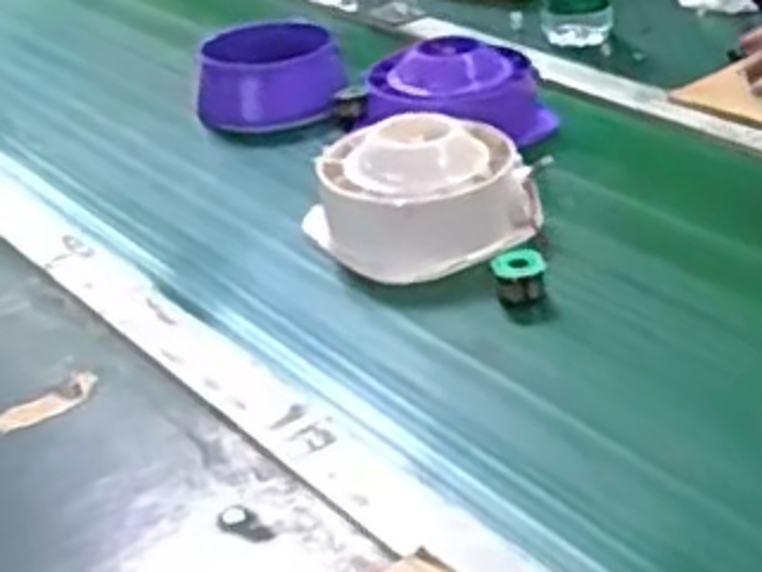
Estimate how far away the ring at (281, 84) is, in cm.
114.4
